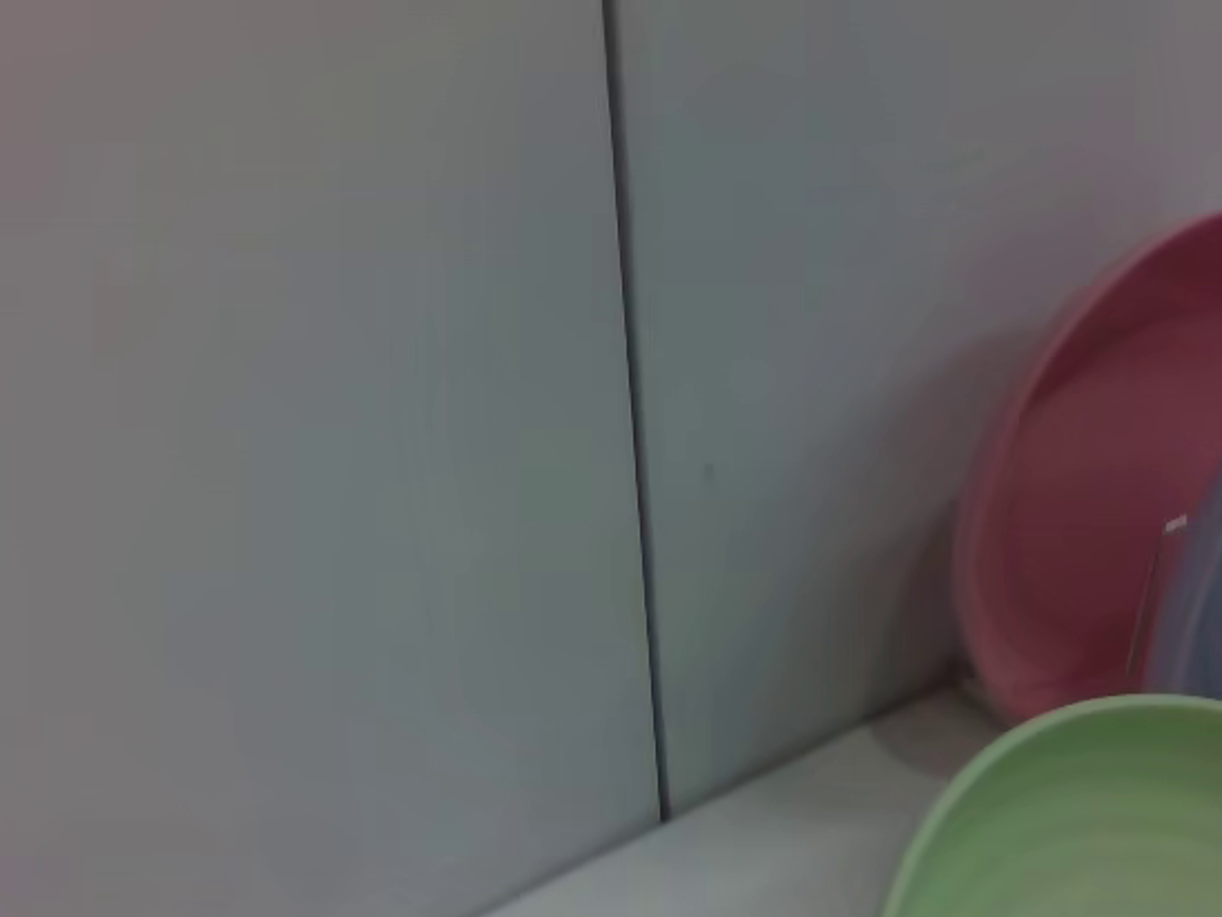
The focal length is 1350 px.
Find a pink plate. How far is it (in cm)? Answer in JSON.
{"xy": [1100, 514], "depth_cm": 47.4}
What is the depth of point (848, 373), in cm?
44.9
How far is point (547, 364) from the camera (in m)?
0.39
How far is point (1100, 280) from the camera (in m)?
0.42
